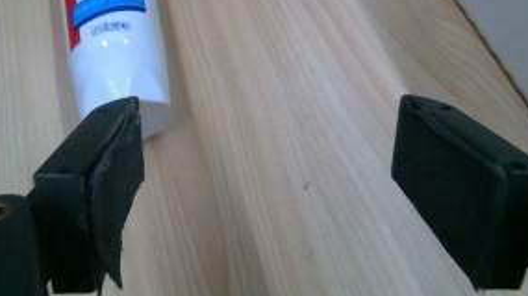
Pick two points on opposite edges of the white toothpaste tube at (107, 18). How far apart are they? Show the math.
Actual span ≈ 4.1 cm
Edges: (65, 23), (157, 13)
Span in pixels = √((157 - 65)² + (23 - 13)²) = 93 px
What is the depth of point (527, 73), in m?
0.185
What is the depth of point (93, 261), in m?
0.068
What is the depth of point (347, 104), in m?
0.193
